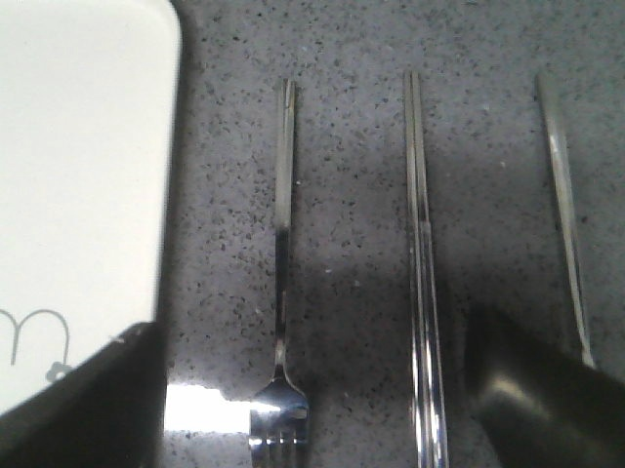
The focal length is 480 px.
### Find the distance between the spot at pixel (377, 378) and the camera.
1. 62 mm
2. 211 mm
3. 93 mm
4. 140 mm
2

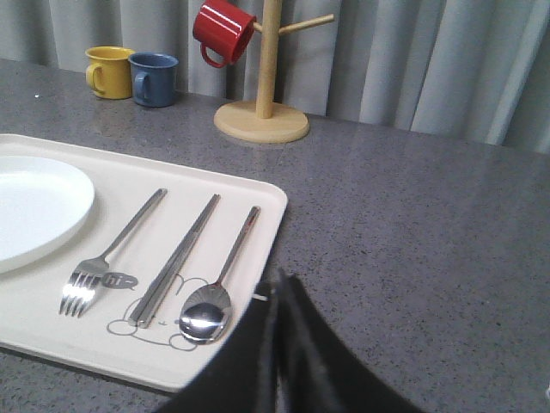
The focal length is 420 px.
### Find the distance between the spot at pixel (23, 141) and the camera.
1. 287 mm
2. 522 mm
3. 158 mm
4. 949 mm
2

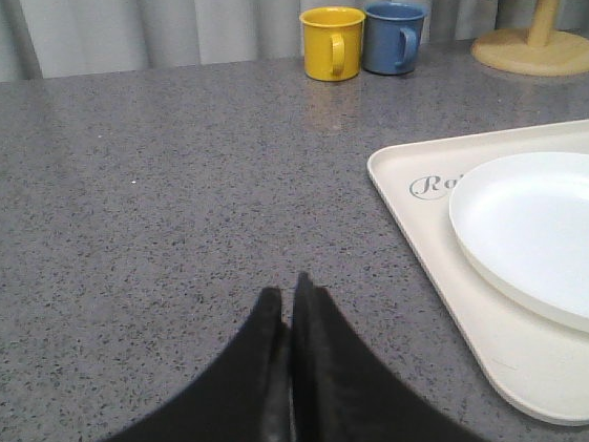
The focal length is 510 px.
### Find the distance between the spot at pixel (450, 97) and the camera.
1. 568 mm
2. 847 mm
1

